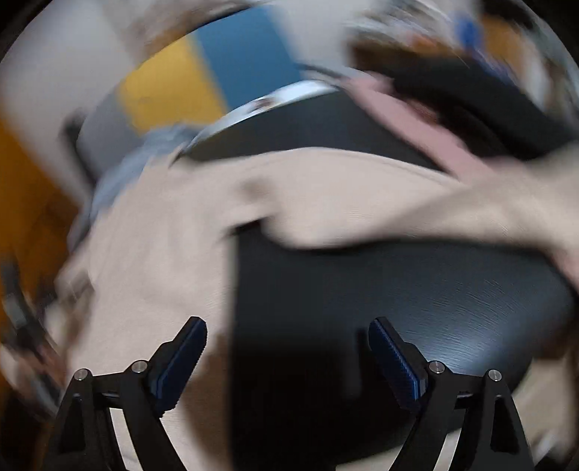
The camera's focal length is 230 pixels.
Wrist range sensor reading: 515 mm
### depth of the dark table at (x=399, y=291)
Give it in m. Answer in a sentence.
Measured from the camera, the dark table at (x=399, y=291) is 0.143 m away.

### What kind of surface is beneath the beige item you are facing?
A smooth, dark surface

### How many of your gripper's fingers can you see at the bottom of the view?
Two fingers

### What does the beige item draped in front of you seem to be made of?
It seems to be made of soft fabric.

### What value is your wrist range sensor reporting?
My wrist range sensor is reporting 515 mm.

